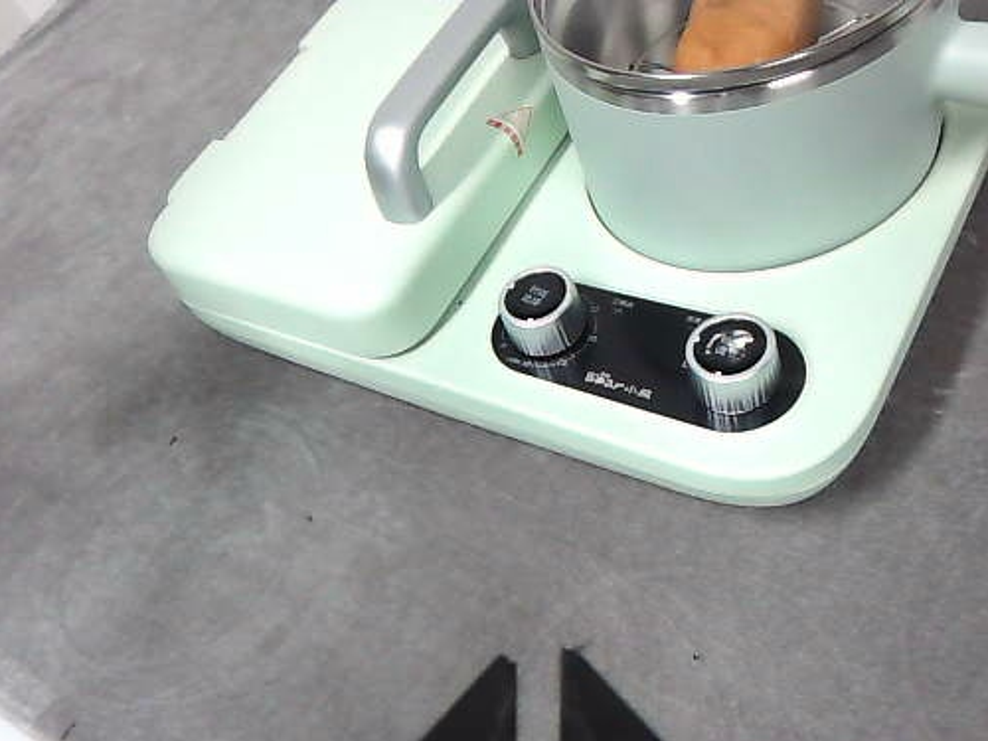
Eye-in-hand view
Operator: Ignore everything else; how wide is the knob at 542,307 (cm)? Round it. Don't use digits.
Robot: three centimetres
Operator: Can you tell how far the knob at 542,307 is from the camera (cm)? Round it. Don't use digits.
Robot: thirty-six centimetres
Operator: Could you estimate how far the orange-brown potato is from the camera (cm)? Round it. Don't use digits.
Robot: thirty-two centimetres
